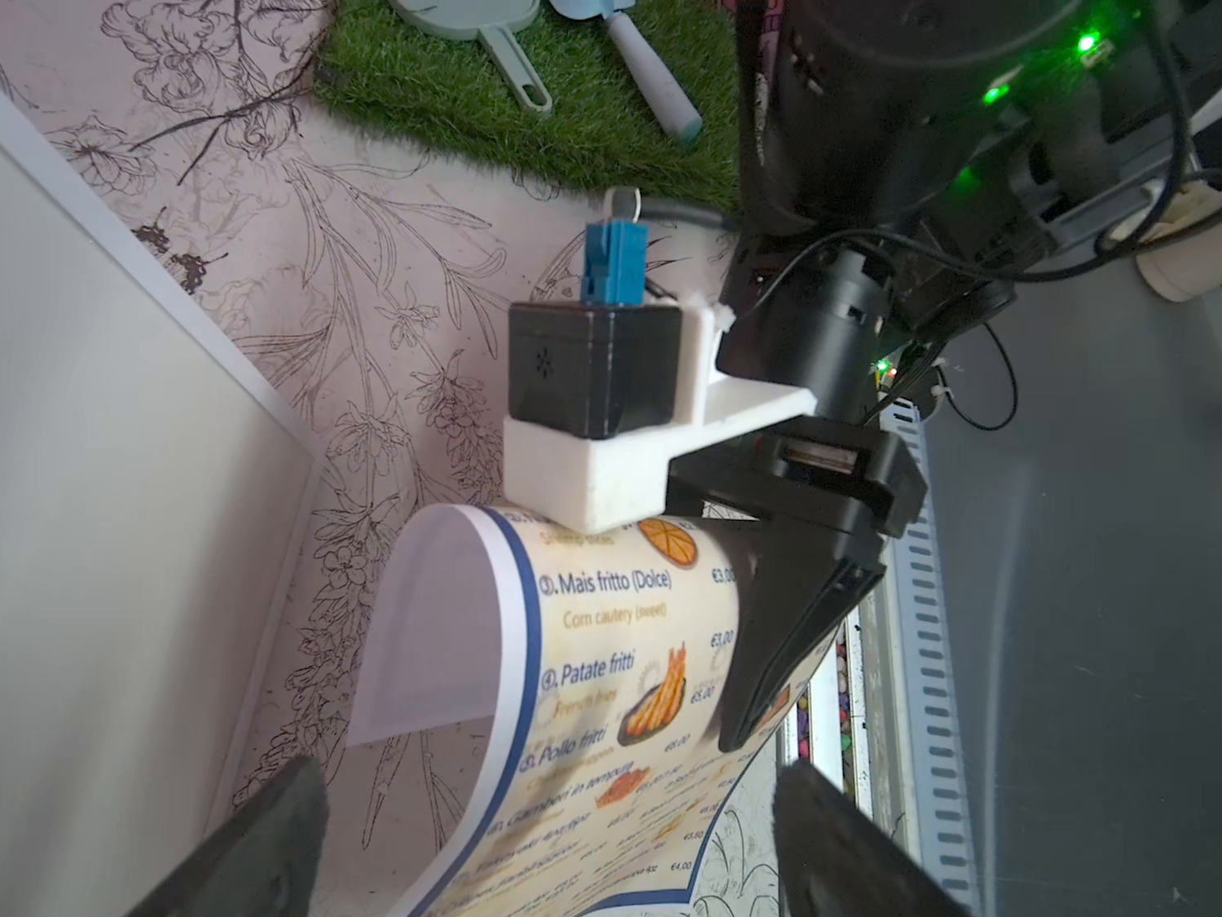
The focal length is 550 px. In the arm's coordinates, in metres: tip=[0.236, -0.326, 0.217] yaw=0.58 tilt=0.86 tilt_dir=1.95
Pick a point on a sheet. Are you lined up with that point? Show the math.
Sheet: pixel (612, 662)
Spot straight below the gripper: (532, 776)
Error right in the picture ≈ 0.018 m
Error up in the picture ≈ 0.022 m
Picture right, in the arm's axes = (cos(yaw), sin(yaw)) = (cos(0.58), sin(0.58)) = (0.836, 0.548)
Picture up, in the arm's axes = (-sin(yaw), cos(yaw)) = (-0.548, 0.836)
Move = error right × picture right + error up × picture up = 0.018 × (0.836, 0.548) + 0.022 × (-0.548, 0.836) = (0.003, 0.028) m
New position = tip + move = (0.236, -0.326) + (0.003, 0.028) = (0.239, -0.298) m
Distance to move = √(0.003² + 0.028²) = 0.028 m
Lined up (within 0.02 m)? 0.028 ≥ 0.02, so no
